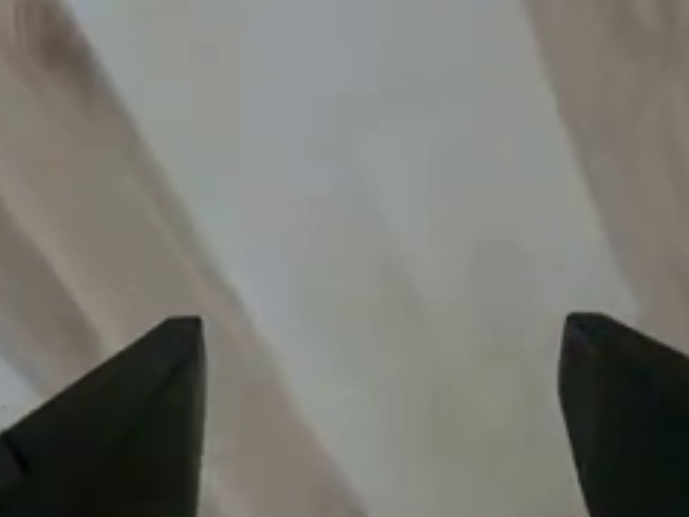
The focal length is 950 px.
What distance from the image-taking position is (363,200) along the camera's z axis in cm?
21.0

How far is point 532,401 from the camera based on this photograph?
241 millimetres

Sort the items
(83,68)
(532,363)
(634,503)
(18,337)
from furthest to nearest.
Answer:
(18,337) > (532,363) > (83,68) > (634,503)

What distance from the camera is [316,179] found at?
0.684 ft

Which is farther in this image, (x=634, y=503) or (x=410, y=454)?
(x=410, y=454)

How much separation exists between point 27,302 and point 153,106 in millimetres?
74

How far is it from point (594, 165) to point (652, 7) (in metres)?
0.035

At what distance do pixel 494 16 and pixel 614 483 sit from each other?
0.109 metres

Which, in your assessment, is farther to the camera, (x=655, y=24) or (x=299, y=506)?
(x=299, y=506)

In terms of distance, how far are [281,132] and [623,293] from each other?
0.085 metres

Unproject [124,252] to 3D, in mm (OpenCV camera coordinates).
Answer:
(-54, -2, 230)

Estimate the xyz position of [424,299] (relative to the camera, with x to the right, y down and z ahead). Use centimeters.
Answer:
(1.9, 0.9, 22.6)

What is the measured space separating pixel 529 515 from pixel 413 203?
10.8 cm

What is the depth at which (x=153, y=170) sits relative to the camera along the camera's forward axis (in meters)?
0.214

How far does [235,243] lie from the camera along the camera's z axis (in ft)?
0.732

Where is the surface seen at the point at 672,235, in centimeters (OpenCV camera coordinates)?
(7.0, -0.5, 20.5)

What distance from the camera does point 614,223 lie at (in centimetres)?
20.5

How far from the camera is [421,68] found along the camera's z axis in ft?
0.619

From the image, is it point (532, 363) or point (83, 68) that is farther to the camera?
point (532, 363)

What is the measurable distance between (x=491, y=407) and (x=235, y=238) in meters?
0.079

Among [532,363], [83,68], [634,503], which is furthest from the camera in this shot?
[532,363]

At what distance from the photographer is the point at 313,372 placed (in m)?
0.246

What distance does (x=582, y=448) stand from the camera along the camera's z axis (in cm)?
10.3
